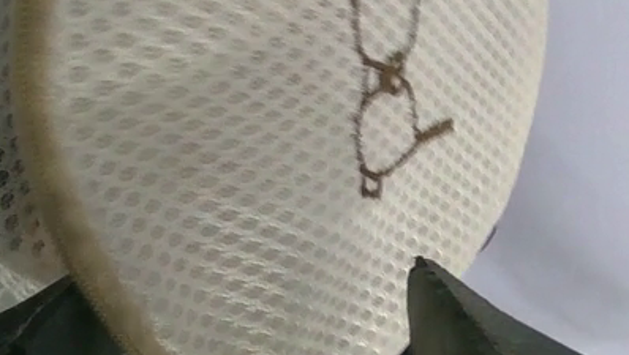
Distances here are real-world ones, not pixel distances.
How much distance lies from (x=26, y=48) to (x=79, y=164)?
0.020 meters

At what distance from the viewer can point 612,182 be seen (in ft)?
2.064

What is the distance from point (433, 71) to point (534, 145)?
52.5cm

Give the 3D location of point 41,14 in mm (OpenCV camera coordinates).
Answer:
(-41, -25, 102)

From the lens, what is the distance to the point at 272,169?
13.5 cm

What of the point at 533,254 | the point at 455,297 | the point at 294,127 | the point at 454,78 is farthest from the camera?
the point at 533,254

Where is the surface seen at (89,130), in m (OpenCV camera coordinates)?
(-0.036, -0.008, 0.109)

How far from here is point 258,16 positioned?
0.416ft

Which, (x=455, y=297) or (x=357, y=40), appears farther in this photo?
(x=357, y=40)

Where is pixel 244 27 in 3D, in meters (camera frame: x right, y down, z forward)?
(-0.013, -0.027, 0.125)

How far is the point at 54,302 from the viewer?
10.8cm

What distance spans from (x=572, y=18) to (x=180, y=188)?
558 mm

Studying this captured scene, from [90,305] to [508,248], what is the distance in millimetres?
641

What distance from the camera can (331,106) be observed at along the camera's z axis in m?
0.143

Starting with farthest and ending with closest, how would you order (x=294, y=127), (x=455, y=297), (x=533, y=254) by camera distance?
(x=533, y=254) > (x=294, y=127) > (x=455, y=297)

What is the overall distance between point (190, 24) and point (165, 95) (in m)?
0.013

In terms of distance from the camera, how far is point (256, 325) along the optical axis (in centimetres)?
14.0

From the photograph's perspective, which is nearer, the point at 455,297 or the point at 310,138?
the point at 455,297

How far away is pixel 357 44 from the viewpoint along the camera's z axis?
145 millimetres

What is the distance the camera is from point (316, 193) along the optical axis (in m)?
0.144

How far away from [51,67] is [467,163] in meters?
0.113

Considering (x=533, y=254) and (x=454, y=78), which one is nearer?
(x=454, y=78)

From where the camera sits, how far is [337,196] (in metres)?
0.149
